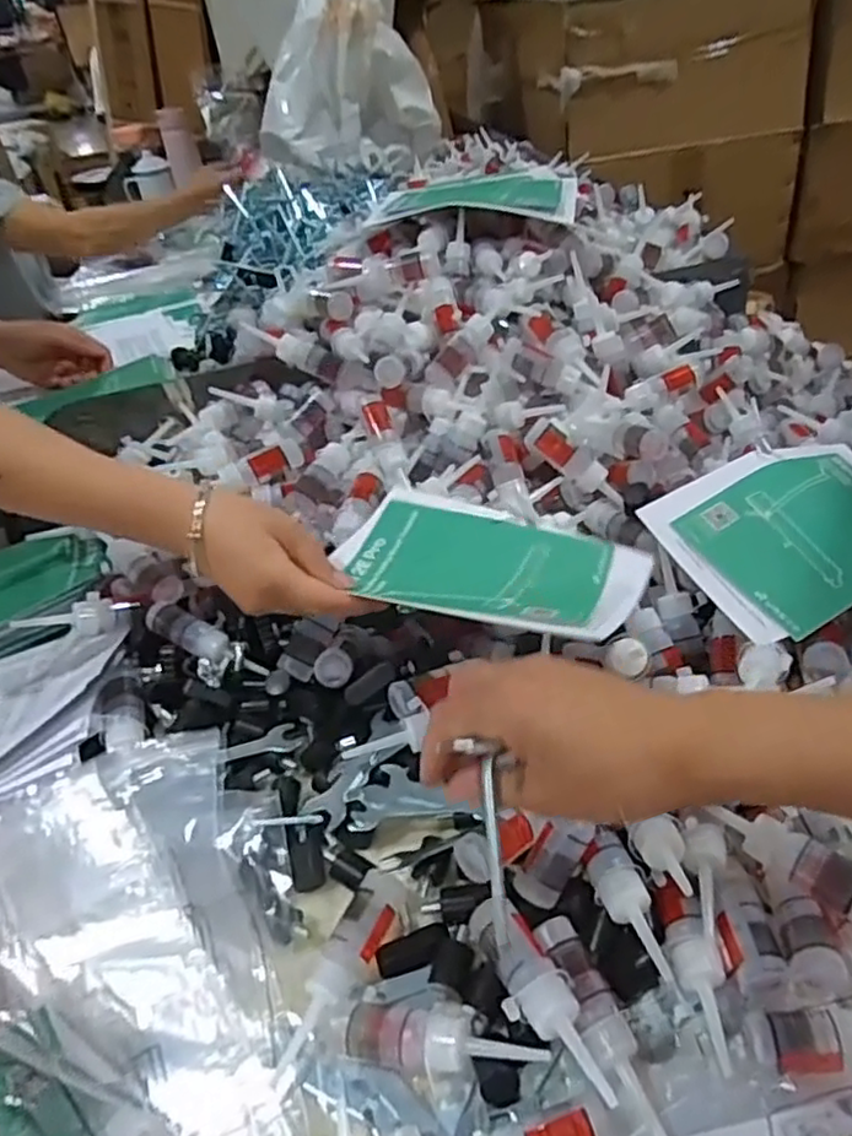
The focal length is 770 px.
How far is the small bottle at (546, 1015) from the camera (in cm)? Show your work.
Opposite edges: (473, 912), (618, 1105)
Actual size ≈ 11.7 cm
Size in the image = √((618 - 473)² + (1105 - 912)²) = 241 px
Distance from the camera = focal length · actual size / size in the image = 770 · 11.7 / 241 = 37.4 cm
